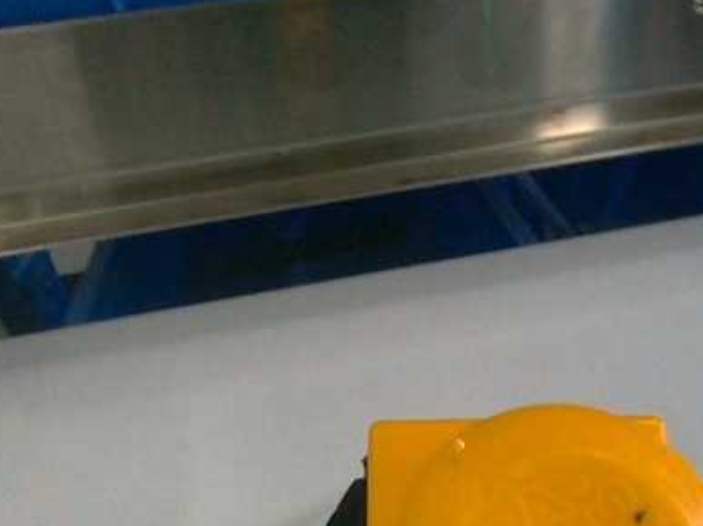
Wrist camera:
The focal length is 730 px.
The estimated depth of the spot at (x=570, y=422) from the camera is 63 mm.
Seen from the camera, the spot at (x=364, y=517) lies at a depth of 79 mm.
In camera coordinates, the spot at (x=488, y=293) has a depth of 432 mm.
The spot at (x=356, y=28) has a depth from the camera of 332 mm.
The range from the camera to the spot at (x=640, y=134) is 388 mm.
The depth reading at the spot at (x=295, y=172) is 371 mm.
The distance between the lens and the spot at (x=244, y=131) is 353 mm.
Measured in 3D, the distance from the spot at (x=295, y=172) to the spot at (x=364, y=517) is 302 mm.
